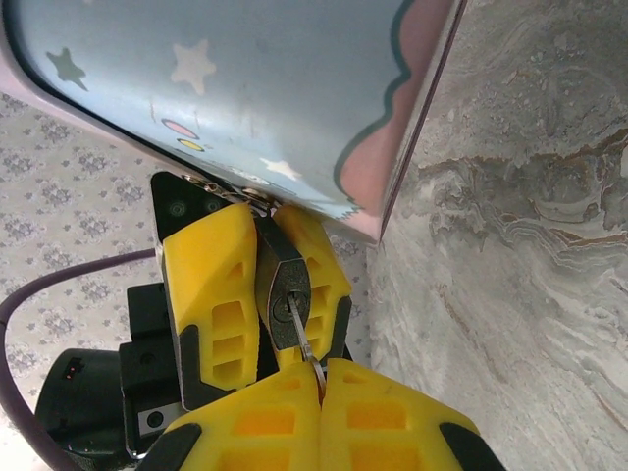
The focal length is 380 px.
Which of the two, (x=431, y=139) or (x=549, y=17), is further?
(x=431, y=139)

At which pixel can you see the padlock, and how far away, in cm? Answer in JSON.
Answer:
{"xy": [286, 294], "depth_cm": 10.8}

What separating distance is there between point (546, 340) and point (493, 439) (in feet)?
0.35

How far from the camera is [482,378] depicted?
0.28m

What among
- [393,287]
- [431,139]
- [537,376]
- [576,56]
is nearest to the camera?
[576,56]

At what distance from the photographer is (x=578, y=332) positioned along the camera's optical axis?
186mm

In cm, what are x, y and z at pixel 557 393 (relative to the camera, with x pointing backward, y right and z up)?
(-20.2, 12.9, -8.4)

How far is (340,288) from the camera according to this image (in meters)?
0.13

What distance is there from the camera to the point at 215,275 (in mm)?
109

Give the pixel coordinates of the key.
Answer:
(302, 338)

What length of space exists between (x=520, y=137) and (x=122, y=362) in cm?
23.8

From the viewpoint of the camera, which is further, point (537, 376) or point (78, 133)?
point (78, 133)

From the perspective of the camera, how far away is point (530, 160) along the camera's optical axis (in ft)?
0.71

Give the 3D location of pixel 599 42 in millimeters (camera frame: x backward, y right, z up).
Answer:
(-167, 125, 85)

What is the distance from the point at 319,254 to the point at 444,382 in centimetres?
29.2

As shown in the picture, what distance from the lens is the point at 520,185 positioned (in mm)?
227

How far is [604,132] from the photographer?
0.17 m

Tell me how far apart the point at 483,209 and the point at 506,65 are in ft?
0.31

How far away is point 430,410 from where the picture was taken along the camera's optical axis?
2.62 inches
